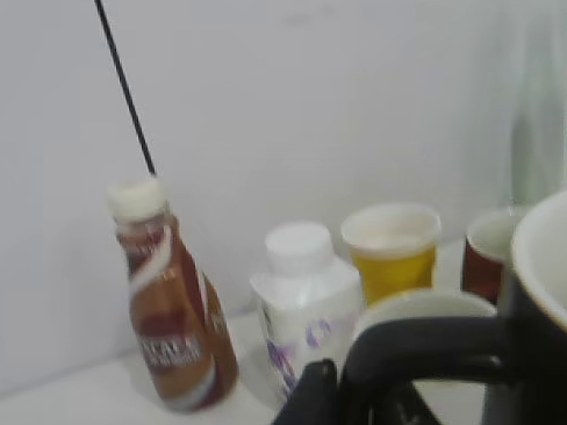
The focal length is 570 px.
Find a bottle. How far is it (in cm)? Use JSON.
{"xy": [179, 324], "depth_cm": 35.8}
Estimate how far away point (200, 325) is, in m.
0.366
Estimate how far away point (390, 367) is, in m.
0.096
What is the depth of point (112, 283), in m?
0.432
